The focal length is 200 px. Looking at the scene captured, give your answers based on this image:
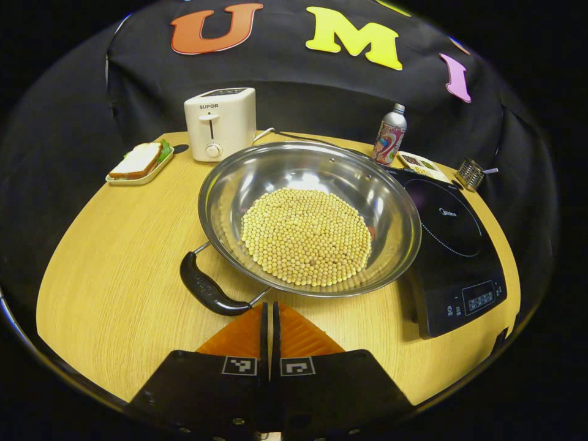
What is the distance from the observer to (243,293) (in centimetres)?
18.0

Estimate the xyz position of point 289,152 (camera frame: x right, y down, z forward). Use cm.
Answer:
(-0.5, -11.7, 28.2)

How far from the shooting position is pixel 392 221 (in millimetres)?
231

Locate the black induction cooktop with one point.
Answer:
[452, 245]

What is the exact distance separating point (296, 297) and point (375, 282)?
3.11 inches

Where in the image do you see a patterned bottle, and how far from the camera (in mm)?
[391,135], 362 mm

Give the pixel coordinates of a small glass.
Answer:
(470, 173)

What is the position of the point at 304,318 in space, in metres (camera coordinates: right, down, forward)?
(0.008, 0.073, 0.115)

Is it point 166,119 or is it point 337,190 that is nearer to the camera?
point 337,190

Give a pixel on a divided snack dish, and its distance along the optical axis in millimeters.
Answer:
[422, 165], 438 millimeters

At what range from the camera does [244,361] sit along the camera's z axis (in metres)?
0.06

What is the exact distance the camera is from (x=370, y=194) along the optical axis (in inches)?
10.64

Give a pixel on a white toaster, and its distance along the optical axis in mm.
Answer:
(220, 122), 280 mm

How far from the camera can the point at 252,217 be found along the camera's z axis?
0.799 ft

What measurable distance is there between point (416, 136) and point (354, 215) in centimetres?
65.0

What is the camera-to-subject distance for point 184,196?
27.7 cm

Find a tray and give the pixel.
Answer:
(149, 176)

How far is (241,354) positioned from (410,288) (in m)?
0.21

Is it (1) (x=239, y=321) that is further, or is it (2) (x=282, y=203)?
(2) (x=282, y=203)

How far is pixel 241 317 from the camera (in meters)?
0.11

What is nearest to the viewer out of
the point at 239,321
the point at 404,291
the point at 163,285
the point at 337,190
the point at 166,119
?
the point at 239,321

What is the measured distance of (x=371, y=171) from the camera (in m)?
0.27

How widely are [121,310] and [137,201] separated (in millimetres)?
211
